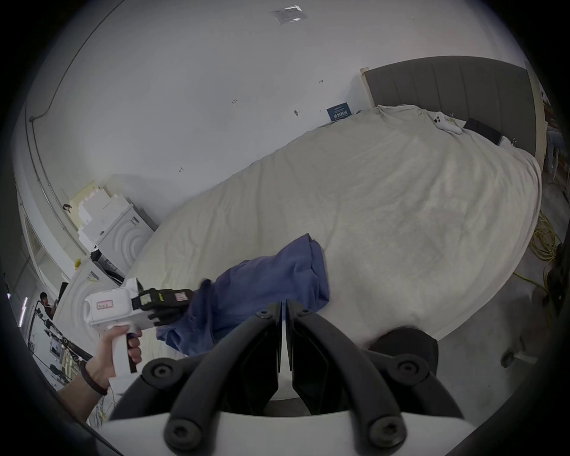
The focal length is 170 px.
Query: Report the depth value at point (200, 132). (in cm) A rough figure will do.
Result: 101
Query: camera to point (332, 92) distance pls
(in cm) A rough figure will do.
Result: 94
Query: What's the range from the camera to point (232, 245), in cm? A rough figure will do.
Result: 44
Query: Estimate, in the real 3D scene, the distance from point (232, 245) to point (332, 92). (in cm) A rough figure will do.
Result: 125
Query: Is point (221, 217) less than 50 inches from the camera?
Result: Yes
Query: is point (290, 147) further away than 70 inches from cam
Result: No
